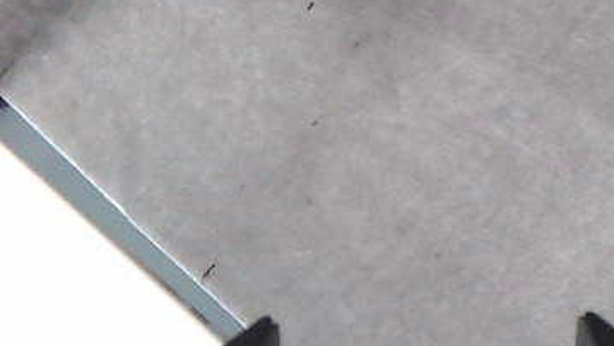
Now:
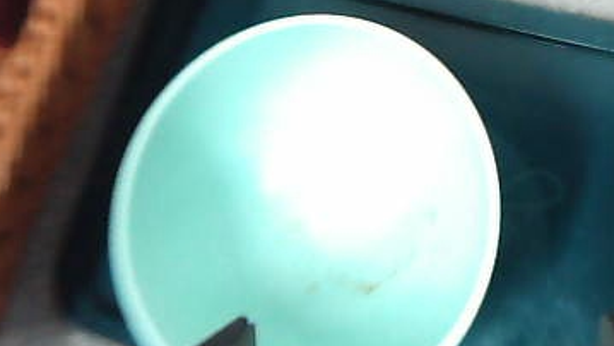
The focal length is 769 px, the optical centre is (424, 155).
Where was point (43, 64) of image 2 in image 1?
out of view
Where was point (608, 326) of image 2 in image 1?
on the gripper
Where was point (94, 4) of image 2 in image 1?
out of view
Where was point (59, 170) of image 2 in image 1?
out of view
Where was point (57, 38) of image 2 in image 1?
out of view
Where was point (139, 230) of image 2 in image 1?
out of view
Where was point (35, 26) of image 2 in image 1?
out of view
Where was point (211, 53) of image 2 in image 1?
out of view
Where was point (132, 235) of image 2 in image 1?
out of view
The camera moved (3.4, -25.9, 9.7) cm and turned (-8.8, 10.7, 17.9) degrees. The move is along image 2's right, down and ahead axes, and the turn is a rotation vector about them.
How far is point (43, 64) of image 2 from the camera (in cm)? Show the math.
In image 1: out of view, so can't triangulate
Depth by eye ~ 25.9 cm
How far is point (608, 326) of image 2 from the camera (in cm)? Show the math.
In image 1: it moves with the camera, so can't triangulate
Depth by eye ~ 11.6 cm
